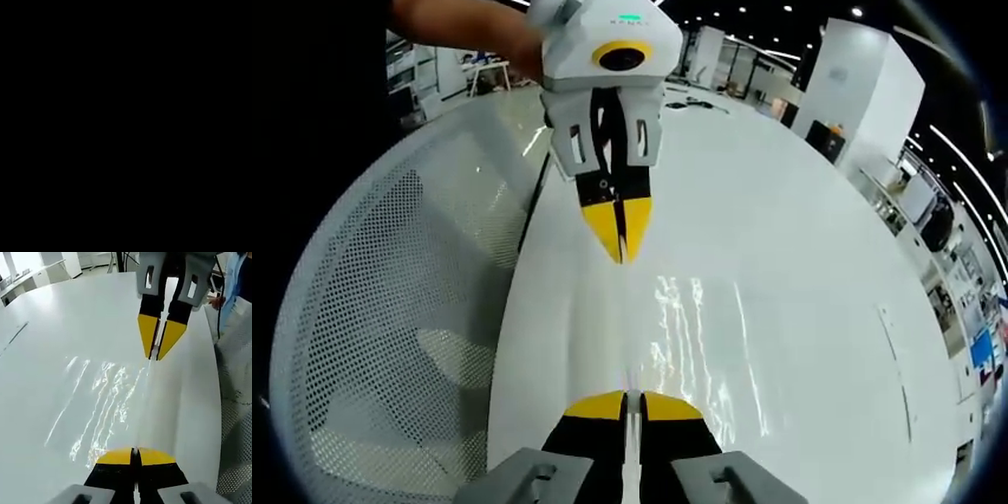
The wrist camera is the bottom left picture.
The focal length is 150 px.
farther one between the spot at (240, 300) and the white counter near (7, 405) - The spot at (240, 300).
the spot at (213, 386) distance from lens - 213mm.
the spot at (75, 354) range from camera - 300mm.
